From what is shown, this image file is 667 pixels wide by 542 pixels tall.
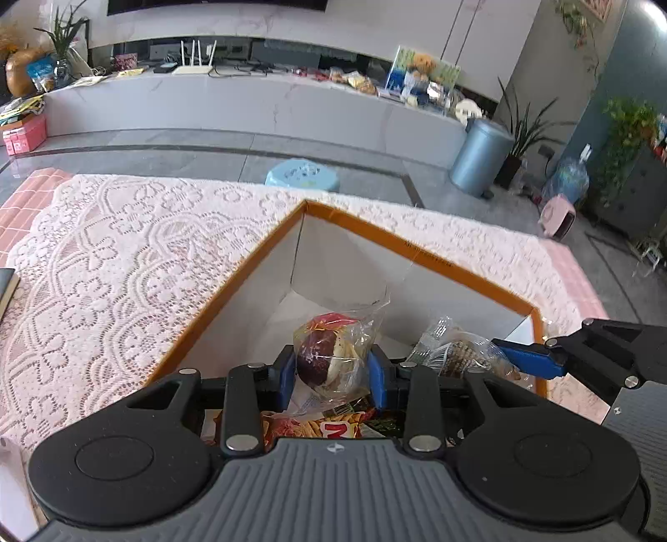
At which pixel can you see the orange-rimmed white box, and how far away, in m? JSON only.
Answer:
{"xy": [433, 257], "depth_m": 0.222}

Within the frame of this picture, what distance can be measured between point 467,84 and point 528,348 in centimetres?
189.1

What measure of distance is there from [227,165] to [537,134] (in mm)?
1775

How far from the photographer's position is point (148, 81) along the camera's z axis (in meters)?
1.090

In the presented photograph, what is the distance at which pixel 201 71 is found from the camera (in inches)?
45.30

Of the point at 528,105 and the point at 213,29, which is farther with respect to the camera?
the point at 528,105

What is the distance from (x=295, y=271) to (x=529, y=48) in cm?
209.8

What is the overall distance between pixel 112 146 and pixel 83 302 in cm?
140.4

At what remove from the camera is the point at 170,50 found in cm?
115.2

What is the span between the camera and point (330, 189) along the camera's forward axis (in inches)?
37.39

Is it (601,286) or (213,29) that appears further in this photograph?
(601,286)

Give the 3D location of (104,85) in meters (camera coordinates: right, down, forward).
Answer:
(-1.183, -0.989, 1.023)

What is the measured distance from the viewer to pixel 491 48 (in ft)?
4.133

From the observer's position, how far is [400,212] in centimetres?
46.0

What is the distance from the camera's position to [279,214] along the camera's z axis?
391 mm

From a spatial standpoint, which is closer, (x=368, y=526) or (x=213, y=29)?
(x=368, y=526)

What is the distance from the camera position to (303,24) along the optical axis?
1.183m

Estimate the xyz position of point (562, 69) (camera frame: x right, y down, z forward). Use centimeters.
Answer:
(151.0, -138.9, 127.3)
